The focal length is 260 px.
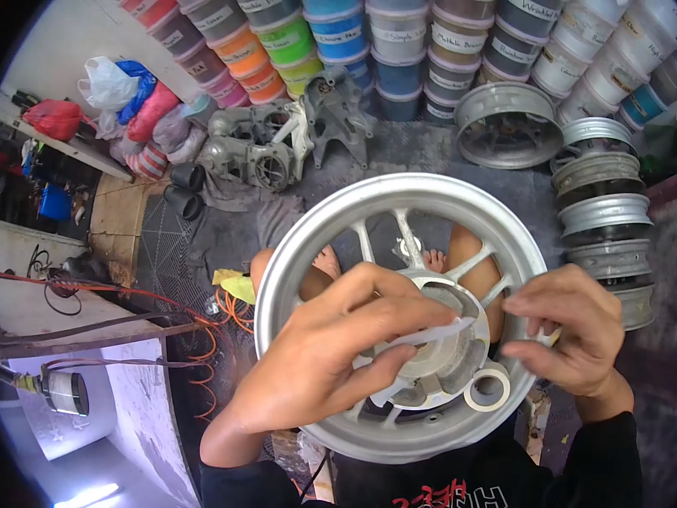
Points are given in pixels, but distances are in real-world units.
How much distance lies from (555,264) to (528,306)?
0.832m

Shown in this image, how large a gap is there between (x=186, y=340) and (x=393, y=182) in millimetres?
1089

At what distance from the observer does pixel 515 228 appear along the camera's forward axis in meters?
0.241

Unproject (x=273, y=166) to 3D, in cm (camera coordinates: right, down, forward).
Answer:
(-22.9, -30.1, 84.9)

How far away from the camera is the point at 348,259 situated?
838 millimetres

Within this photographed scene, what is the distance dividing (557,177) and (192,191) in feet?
4.489

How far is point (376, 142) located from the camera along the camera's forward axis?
876mm

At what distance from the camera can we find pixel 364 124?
0.701 m

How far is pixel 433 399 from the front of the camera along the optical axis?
0.225m

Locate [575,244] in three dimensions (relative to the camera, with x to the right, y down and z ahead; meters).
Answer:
(0.867, -0.032, 0.662)

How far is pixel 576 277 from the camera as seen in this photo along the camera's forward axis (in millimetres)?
106

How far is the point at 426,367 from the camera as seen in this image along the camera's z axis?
0.858 ft

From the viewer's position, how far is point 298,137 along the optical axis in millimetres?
811

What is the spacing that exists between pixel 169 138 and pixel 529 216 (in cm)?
149.4

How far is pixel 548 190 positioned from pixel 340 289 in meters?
0.983

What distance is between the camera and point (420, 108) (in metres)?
0.828

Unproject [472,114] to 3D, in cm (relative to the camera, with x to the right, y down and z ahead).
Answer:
(36.9, -39.7, 58.7)
